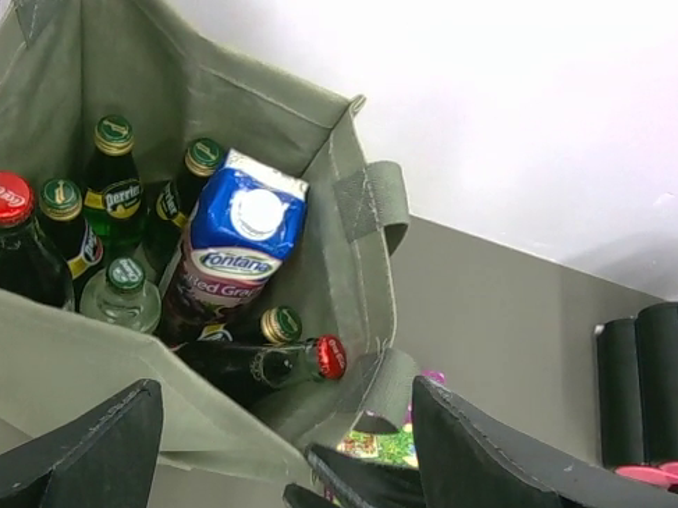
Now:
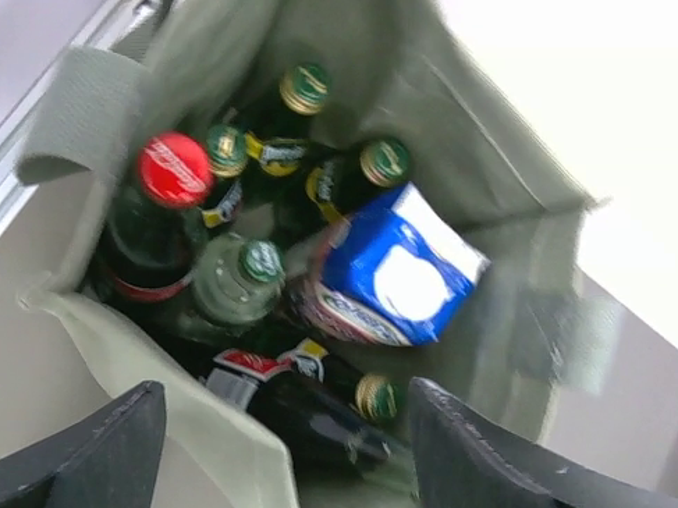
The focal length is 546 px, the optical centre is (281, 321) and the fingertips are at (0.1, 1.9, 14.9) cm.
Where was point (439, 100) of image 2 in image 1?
[225, 93]
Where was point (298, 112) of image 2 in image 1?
[114, 154]
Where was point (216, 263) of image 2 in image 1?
[97, 303]
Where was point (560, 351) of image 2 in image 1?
[374, 206]
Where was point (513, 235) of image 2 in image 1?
[317, 159]
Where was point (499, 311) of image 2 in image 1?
[326, 212]
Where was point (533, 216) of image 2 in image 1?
[322, 137]
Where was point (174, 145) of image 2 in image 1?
out of view
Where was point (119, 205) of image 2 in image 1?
out of view
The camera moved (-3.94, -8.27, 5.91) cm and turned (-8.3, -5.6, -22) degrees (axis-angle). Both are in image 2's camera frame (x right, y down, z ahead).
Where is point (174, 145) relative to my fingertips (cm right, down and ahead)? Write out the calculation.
Same point in image 1: out of view, so can't triangulate
Estimated depth ≈ 20.4 cm
Right of the camera = (x - centre x) × depth / focal length = (174 - 281) × 20.4 / 546 = -4.0 cm
Down from the camera = (y - centre y) × depth / focal length = (145 - 321) × 20.4 / 546 = -6.6 cm
Offset = (right, down, depth) - fingertips = (-4.0, -6.6, 20.4) - (0.1, 1.9, 14.9) = (-4.1, -8.5, 5.5) cm
Would closing now pinch that exact spot? no
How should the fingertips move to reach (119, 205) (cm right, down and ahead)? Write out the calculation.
Same point in image 1: out of view, so can't triangulate
Estimated depth ≈ 25.0 cm
Right of the camera = (x - centre x) × depth / focal length = (119 - 281) × 25.0 / 546 = -7.4 cm
Down from the camera = (y - centre y) × depth / focal length = (205 - 321) × 25.0 / 546 = -5.3 cm
Offset = (right, down, depth) - fingertips = (-7.4, -5.3, 25.0) - (0.1, 1.9, 14.9) = (-7.5, -7.2, 10.1) cm
Would closing now pinch that exact spot? no
